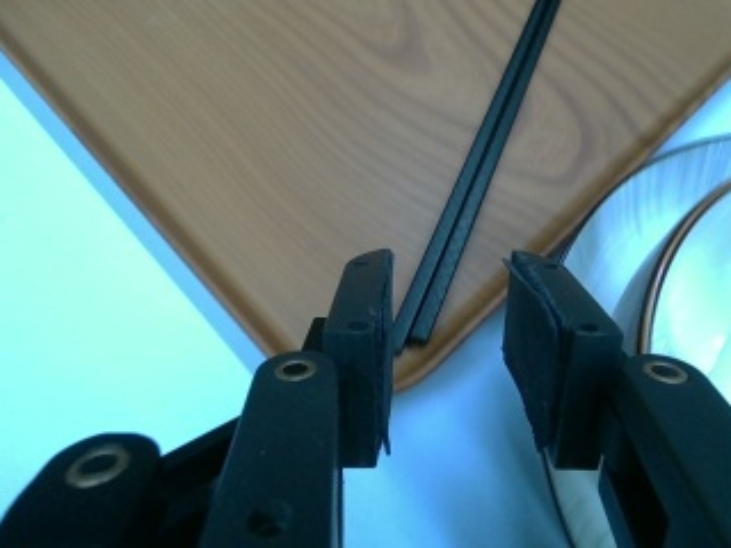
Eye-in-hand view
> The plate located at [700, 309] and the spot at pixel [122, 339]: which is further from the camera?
Between the spot at pixel [122, 339] and the plate located at [700, 309], the one that lies farther from the camera is the spot at pixel [122, 339].
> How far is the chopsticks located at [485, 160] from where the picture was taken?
From the viewpoint of this photo, the chopsticks located at [485, 160] is 185mm away.
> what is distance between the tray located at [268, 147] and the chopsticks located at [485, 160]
The tray located at [268, 147] and the chopsticks located at [485, 160] are 82mm apart.
